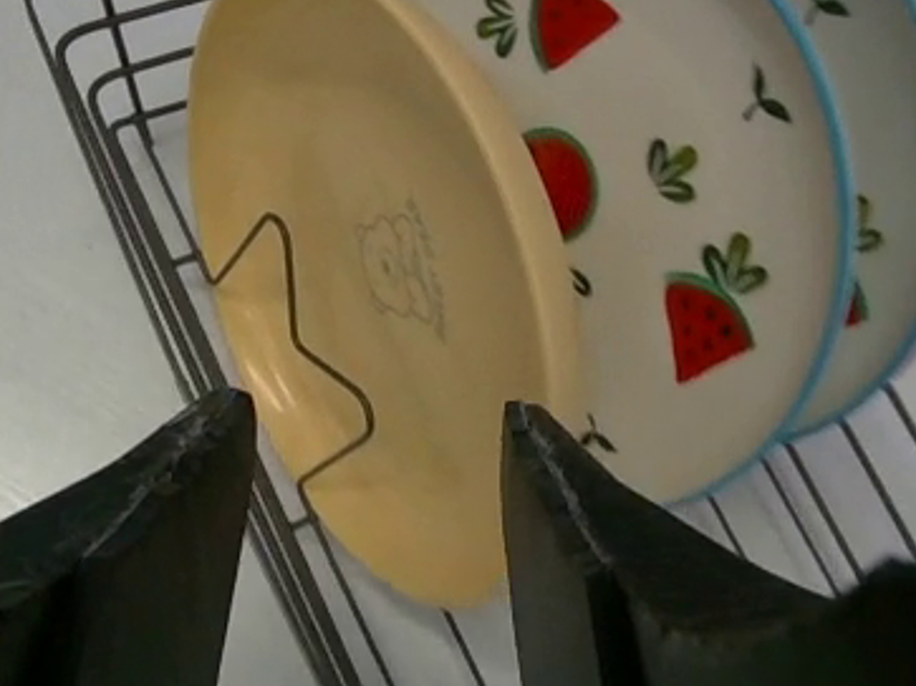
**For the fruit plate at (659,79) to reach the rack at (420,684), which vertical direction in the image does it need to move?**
down

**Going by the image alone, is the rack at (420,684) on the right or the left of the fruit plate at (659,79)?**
left

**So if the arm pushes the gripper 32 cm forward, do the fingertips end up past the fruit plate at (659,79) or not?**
yes

